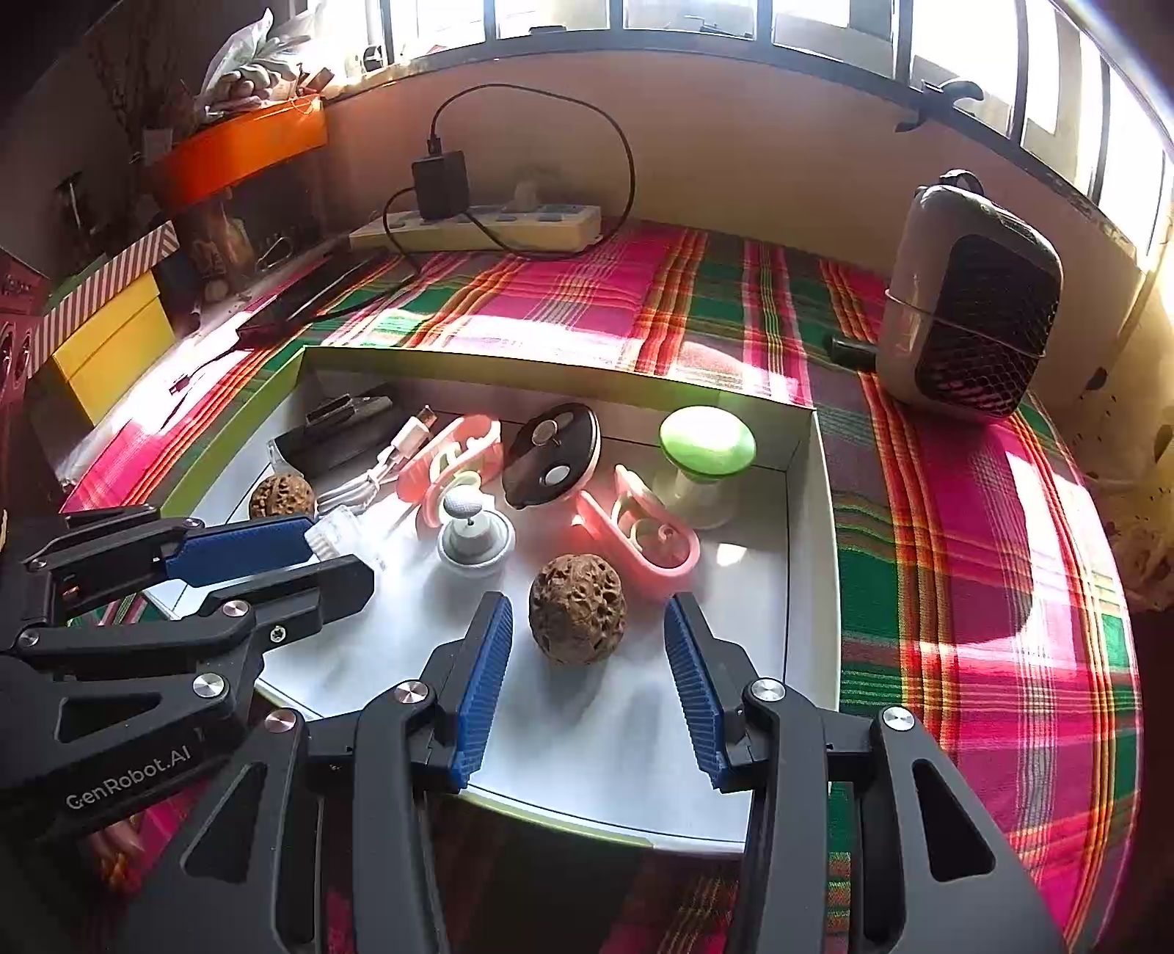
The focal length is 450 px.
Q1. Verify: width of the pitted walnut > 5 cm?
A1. No

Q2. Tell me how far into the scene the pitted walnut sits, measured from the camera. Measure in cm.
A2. 11.3 cm

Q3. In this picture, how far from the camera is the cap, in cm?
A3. 12.9 cm

